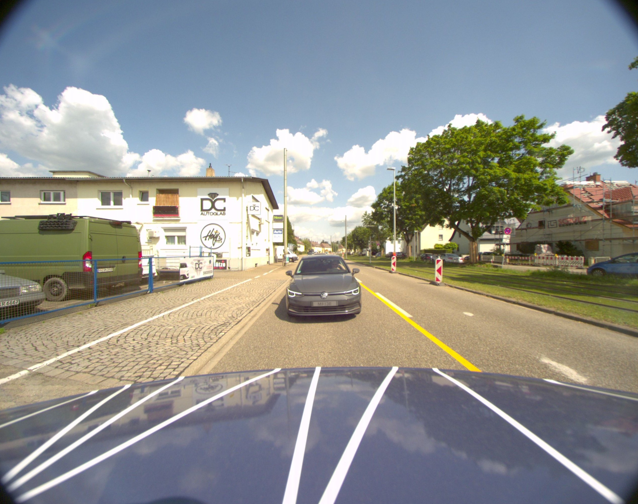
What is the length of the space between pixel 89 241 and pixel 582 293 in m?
17.4

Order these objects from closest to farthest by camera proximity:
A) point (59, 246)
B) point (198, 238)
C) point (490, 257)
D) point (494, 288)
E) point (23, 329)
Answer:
point (23, 329) → point (59, 246) → point (494, 288) → point (198, 238) → point (490, 257)

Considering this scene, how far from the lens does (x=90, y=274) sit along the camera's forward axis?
22.2 ft

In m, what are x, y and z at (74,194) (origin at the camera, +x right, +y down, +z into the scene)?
(-19.19, -4.52, 17.92)

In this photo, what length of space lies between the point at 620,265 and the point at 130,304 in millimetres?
21891

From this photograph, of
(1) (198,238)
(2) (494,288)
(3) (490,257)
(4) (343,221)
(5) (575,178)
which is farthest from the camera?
(4) (343,221)

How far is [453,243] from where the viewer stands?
43.7 metres

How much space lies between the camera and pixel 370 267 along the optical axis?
81.1 ft

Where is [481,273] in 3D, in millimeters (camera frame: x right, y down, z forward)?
(12325, 1589, 17233)

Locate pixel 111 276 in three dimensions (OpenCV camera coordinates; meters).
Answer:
(-5.92, 0.71, 6.51)

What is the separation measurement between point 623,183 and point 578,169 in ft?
30.4

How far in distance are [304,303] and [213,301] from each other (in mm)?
4291

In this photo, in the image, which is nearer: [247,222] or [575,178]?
[247,222]

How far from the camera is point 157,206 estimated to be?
58.1 ft

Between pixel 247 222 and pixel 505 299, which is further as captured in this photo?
pixel 247 222

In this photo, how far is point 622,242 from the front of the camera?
2203 cm

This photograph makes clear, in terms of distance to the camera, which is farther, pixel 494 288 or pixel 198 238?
pixel 198 238

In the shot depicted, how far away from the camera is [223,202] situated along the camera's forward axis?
58.6 feet

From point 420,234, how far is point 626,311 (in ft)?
188

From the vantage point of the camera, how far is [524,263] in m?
26.4

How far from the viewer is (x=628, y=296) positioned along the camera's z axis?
27.4ft

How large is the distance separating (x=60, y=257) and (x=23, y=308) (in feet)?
7.59

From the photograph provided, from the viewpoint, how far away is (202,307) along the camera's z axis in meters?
6.79
